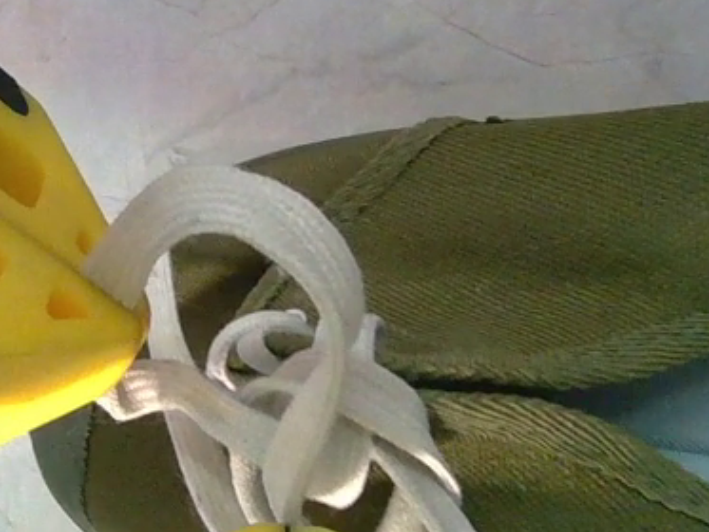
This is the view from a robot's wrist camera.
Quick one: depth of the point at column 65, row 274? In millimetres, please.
91 mm

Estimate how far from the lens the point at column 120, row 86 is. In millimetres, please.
264 mm

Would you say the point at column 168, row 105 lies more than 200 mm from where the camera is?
yes

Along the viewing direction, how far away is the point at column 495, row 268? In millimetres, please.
129 mm

